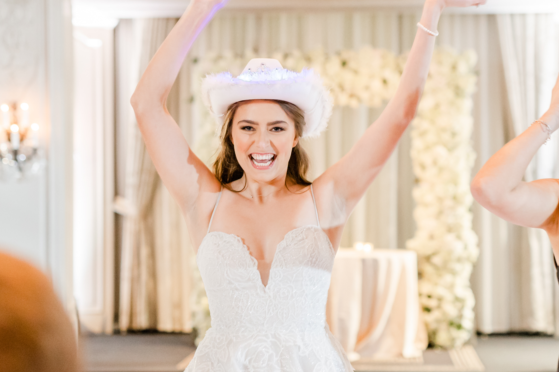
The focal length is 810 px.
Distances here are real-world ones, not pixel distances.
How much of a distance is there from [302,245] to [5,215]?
4.15m

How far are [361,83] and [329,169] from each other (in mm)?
5156

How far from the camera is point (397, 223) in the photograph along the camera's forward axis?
8.63 metres

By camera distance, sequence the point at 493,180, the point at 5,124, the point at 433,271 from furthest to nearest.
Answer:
the point at 433,271 > the point at 5,124 > the point at 493,180

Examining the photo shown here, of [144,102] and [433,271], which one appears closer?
[144,102]

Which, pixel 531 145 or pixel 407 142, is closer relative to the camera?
pixel 531 145

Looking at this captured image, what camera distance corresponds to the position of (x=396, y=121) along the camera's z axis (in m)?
2.45

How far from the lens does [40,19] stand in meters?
5.99

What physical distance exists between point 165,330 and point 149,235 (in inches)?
41.4

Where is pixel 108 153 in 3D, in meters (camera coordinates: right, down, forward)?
(-1.82, -0.35, 8.72)

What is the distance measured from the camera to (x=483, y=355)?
7.30 metres

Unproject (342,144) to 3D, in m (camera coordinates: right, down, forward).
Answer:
(0.68, -0.45, 8.71)

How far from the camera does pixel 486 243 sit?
856 centimetres

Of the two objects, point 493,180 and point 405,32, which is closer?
point 493,180

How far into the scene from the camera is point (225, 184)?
8.73 ft

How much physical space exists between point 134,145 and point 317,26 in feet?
7.61

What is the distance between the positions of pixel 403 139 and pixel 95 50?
135 inches

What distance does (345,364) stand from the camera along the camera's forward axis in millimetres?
2446

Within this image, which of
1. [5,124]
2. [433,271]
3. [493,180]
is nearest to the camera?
[493,180]

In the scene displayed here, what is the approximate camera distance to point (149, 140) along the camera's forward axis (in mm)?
2497

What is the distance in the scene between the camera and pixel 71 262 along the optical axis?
20.9 ft

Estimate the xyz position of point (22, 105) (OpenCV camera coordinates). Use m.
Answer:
(-1.87, -0.58, 5.97)

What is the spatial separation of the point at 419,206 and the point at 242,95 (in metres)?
5.67
